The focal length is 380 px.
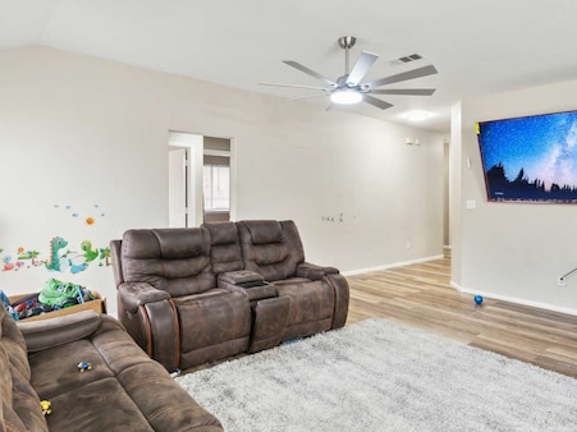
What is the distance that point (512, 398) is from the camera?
2575 mm

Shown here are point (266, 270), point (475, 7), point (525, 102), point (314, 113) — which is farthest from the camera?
point (314, 113)

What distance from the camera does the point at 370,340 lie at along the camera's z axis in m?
3.48

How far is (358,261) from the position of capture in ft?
21.0

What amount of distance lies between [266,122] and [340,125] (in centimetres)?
145

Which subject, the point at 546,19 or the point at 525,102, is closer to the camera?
the point at 546,19

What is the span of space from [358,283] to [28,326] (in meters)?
4.44

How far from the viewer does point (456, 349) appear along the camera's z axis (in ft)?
10.9

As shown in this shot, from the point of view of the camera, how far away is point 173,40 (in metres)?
3.24

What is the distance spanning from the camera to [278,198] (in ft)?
17.5

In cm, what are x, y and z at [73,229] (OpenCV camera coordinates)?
(-209, 12, 369)

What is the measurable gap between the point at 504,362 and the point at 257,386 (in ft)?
6.34

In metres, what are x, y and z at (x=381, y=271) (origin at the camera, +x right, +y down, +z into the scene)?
(1.57, 0.92, 6.59)

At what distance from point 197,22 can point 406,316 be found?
351 centimetres

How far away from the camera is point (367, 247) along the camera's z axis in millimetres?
6547

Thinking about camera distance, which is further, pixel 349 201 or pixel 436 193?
pixel 436 193

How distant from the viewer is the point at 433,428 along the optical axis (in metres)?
2.24

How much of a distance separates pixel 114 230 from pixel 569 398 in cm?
400

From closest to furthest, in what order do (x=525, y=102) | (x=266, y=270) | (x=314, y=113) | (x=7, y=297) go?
1. (x=7, y=297)
2. (x=266, y=270)
3. (x=525, y=102)
4. (x=314, y=113)

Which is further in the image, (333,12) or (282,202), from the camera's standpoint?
(282,202)

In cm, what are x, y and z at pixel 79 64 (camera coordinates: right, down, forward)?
(-203, -147, 360)

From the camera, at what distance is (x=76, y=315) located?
229 centimetres

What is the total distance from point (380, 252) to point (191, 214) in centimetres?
329
